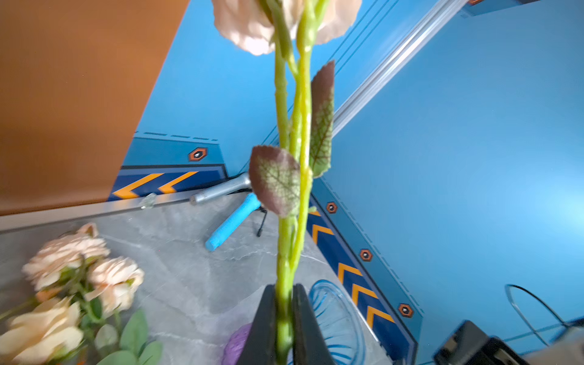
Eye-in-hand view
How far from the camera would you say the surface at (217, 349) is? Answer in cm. About 35.2 centimetres.
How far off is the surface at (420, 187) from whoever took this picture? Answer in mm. About 645 millimetres.
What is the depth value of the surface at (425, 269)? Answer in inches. About 25.4 inches.
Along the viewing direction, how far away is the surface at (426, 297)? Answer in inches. About 25.5 inches.
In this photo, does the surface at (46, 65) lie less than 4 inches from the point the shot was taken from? No.
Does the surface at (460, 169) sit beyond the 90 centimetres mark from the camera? No.
